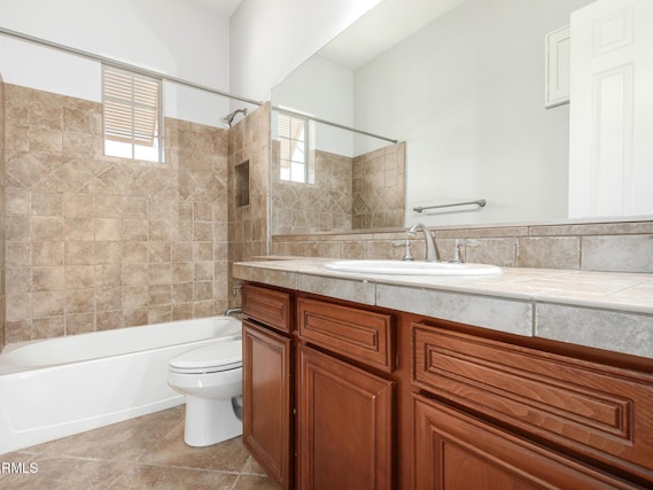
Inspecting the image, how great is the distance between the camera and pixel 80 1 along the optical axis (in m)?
2.45

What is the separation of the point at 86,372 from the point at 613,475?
7.47 feet

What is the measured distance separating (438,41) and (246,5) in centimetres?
216

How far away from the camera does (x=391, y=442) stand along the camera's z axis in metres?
0.79

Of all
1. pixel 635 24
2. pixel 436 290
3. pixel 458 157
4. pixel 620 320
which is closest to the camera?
pixel 620 320

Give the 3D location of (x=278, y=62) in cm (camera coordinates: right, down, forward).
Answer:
(-35, -134, 245)

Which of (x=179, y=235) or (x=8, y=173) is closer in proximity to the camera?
(x=8, y=173)

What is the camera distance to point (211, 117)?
9.94ft

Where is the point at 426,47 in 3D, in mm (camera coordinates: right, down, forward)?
(452, -892, 1513)

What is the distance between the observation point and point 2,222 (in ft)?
6.92

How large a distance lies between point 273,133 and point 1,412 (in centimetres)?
221

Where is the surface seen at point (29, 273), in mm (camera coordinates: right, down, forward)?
(-2018, 195, 2251)

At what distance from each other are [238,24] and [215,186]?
4.78 ft

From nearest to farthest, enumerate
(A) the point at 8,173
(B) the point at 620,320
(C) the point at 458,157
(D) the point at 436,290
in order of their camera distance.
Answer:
(B) the point at 620,320 < (D) the point at 436,290 < (C) the point at 458,157 < (A) the point at 8,173

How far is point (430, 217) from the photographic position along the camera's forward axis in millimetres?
1476

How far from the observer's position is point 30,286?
2255mm

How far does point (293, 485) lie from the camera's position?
1.16m

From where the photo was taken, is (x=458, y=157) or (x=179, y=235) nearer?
(x=458, y=157)

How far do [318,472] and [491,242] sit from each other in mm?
964

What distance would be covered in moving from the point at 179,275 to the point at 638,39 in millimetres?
3001

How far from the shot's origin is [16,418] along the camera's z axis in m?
1.69

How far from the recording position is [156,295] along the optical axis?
2.75 meters

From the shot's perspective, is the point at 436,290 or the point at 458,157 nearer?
the point at 436,290
